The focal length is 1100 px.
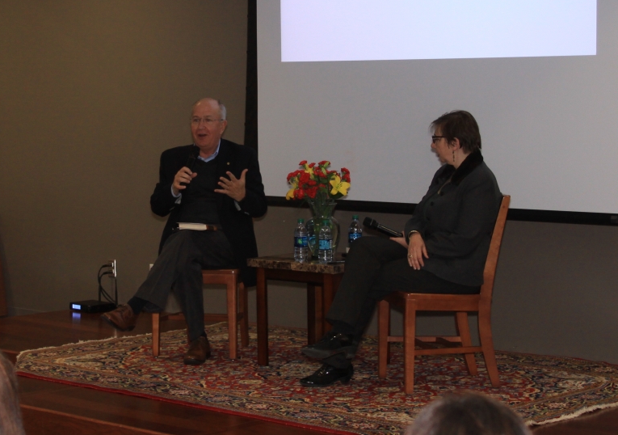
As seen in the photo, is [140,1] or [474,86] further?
[140,1]

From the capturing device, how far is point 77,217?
7072 millimetres

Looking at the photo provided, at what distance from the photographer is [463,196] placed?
4681 mm

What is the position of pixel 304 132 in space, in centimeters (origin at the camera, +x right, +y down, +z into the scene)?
(-3, -46, 592)

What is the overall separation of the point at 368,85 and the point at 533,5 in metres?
0.98

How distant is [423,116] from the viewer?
17.9 feet

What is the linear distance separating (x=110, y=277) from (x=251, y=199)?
1971 mm

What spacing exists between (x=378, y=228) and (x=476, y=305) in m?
0.63

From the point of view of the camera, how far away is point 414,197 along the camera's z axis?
5.55m

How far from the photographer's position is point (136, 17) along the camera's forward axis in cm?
670

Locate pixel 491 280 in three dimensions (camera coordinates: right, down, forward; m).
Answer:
(0.77, 0.27, 4.69)

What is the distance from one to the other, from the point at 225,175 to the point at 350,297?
3.73 ft

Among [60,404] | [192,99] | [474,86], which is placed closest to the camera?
[60,404]

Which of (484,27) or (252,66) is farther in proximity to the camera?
(252,66)

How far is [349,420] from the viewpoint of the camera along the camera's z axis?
13.4 feet

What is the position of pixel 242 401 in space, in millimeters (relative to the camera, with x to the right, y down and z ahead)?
(-267, 737, 4427)

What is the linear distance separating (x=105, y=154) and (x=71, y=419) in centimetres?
292

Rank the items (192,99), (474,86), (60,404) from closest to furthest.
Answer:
(60,404), (474,86), (192,99)

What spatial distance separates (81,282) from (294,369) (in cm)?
250

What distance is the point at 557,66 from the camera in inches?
198

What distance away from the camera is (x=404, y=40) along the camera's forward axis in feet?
17.9

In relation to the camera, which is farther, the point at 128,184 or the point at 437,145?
the point at 128,184

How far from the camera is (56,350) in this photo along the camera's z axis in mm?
5571
